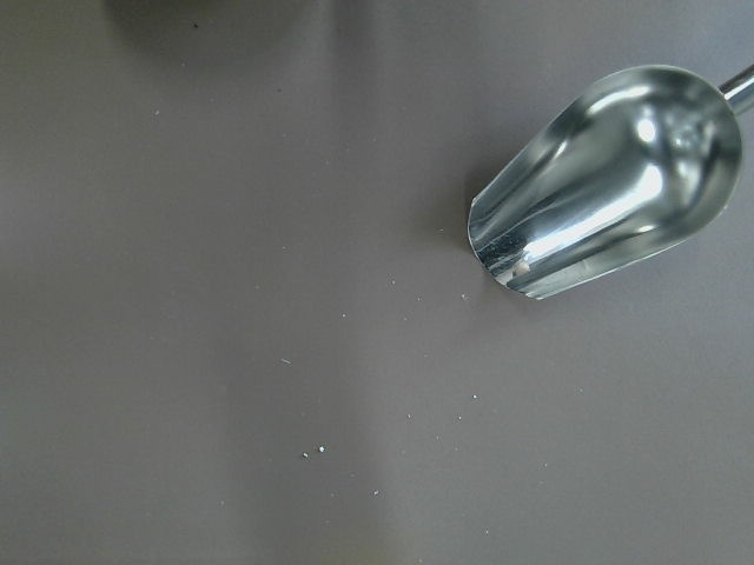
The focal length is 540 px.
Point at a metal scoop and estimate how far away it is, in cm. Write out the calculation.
Pixel: (634, 167)
Opposite edges: (584, 92), (655, 253)
Size in pixels = √((655 − 584)² + (253 − 92)²) = 176 px
True size ≈ 9.8 cm
Distance from the camera = focal length × true size ÷ size in pixels = 540 × 9.8 ÷ 176 = 30.1 cm
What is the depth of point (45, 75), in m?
0.341
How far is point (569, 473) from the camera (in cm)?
33.8
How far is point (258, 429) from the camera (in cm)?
34.6
